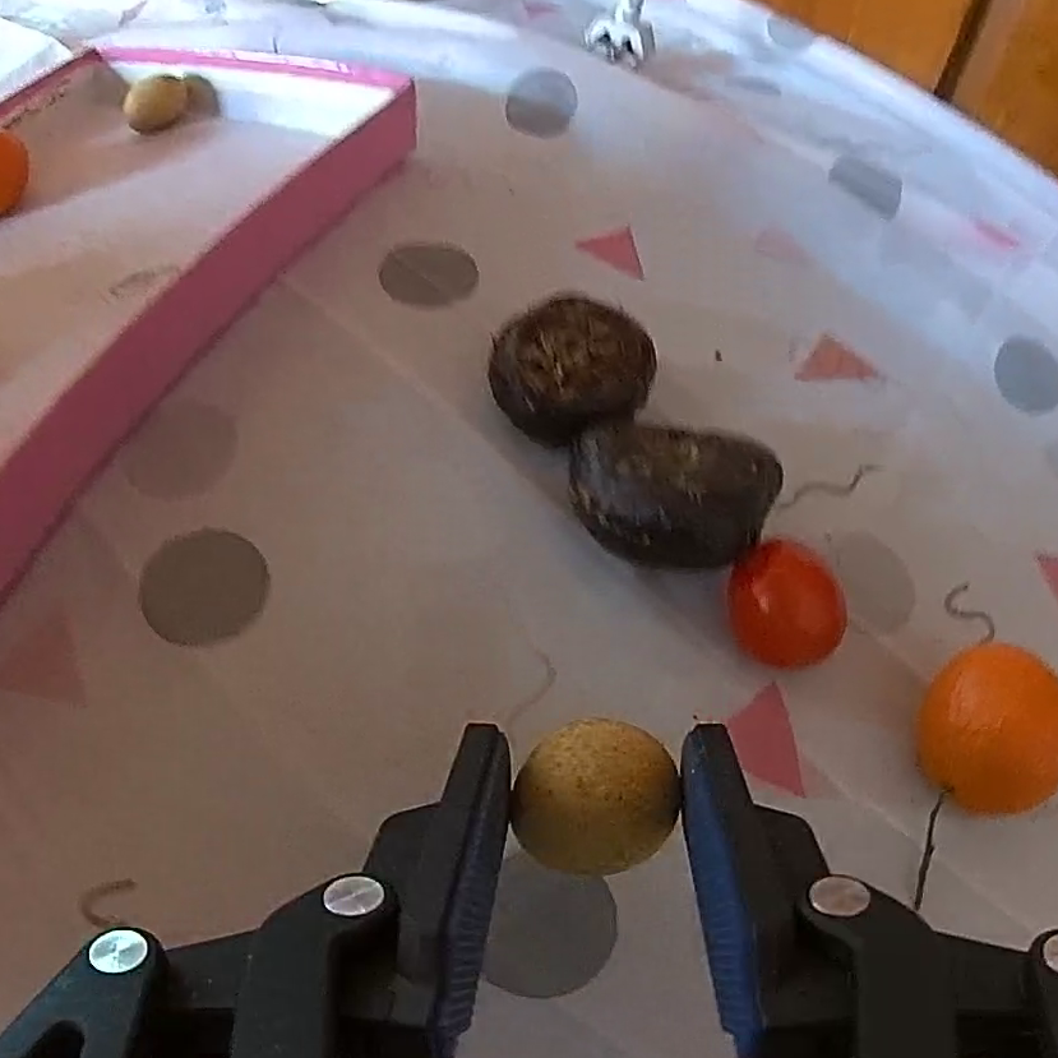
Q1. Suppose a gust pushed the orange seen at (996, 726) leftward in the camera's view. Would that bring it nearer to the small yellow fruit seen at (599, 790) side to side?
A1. yes

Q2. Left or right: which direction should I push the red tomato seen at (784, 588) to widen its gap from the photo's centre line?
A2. right

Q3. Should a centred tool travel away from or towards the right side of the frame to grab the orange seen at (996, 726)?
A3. towards

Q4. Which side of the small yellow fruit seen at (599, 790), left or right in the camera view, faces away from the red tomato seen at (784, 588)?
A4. left

